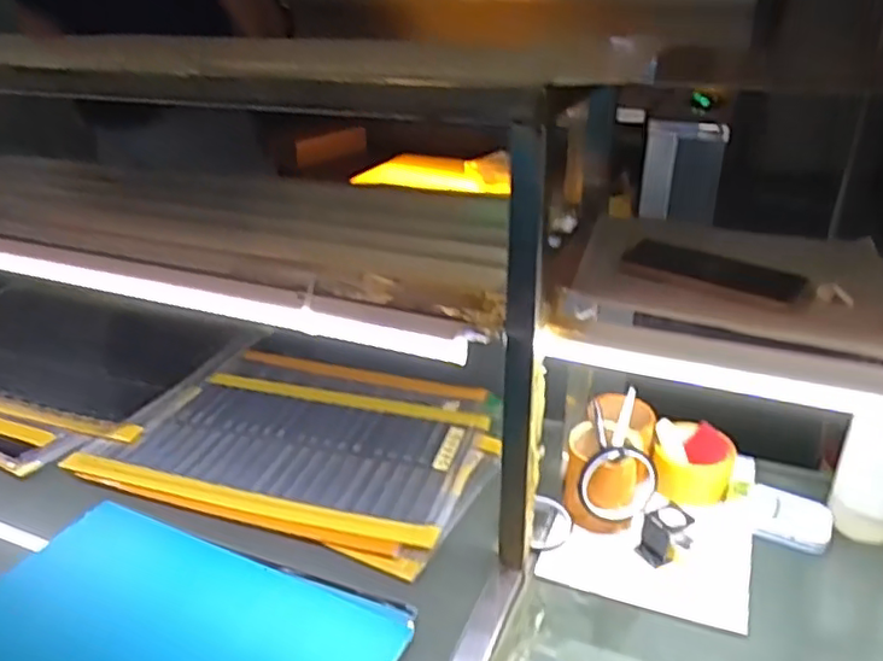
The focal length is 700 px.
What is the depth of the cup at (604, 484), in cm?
81.6
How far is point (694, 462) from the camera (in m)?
0.843
